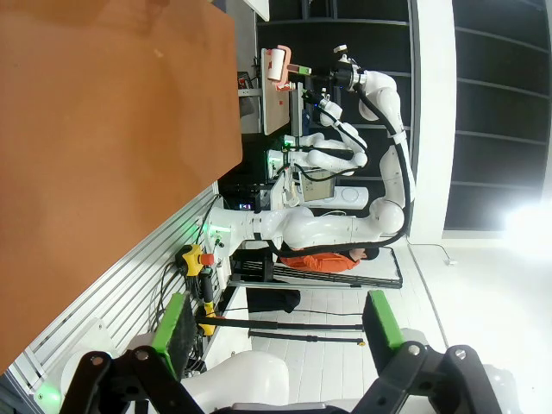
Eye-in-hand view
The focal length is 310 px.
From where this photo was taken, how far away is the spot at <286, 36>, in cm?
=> Roughly 379.6 centimeters.
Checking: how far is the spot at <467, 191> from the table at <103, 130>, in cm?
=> Roughly 491.1 centimeters.
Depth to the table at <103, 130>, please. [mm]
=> Roughly 456 millimeters.
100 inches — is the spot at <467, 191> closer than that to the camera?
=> No.
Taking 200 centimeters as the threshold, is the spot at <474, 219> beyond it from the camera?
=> Yes.
